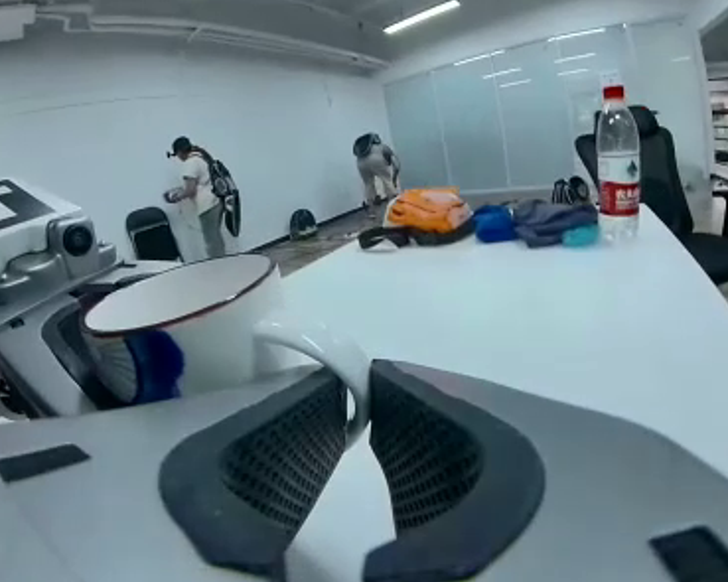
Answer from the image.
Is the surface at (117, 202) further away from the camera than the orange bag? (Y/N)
Y.
